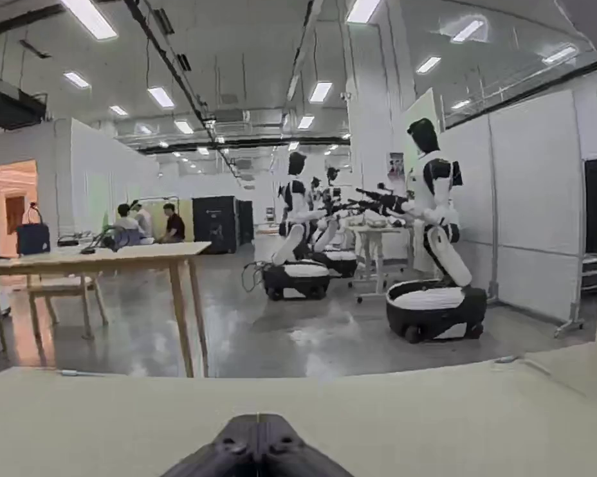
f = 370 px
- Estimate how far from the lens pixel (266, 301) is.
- Its depth is about 387 centimetres.
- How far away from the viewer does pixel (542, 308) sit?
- Approximately 257 centimetres.
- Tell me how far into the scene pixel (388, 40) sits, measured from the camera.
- Close to 572 centimetres.
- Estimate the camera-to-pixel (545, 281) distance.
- I'd say 255 centimetres.
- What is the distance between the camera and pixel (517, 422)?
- Maybe 62 centimetres.
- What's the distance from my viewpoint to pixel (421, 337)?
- About 237 centimetres from the camera.
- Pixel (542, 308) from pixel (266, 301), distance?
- Looks like 270 centimetres.
